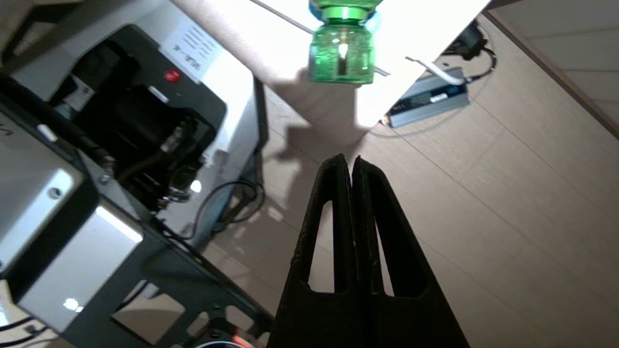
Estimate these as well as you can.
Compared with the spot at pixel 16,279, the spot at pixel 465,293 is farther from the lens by 787 mm.
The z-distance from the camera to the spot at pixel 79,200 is 403 mm.
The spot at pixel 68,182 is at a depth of 399 mm.
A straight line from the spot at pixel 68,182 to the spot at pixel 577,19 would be 836 mm long.
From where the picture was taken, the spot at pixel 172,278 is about 418 mm away.
